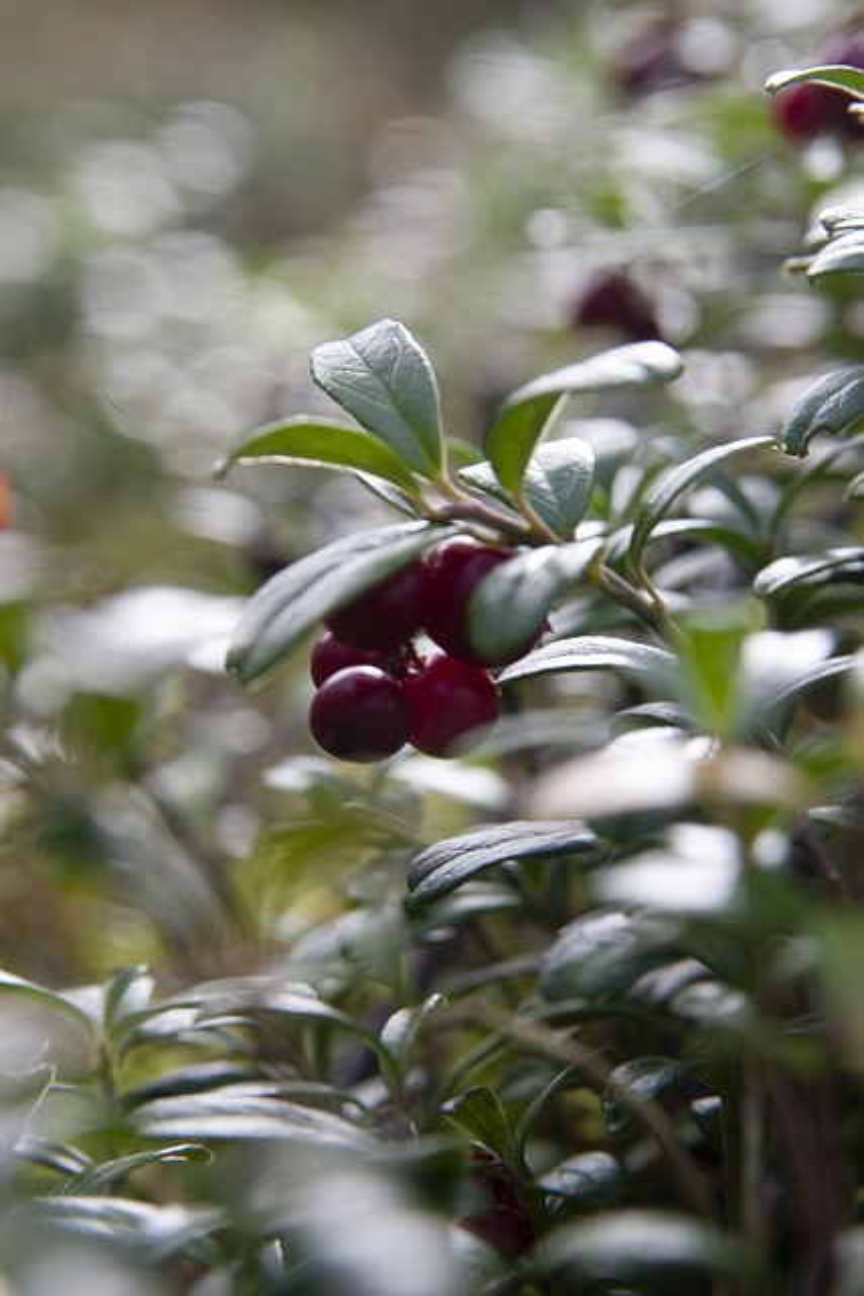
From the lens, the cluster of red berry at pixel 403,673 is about 0.19 m away.
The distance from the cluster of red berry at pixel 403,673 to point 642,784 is 0.05 m.
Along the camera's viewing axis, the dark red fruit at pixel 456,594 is 0.17 m out.
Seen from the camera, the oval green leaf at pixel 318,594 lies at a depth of 0.16 m.
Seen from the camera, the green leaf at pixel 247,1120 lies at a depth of 0.16 m.
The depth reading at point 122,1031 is 0.19 m.
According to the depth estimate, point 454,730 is 0.18 m from the camera.
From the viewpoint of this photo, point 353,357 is 0.18 m away.
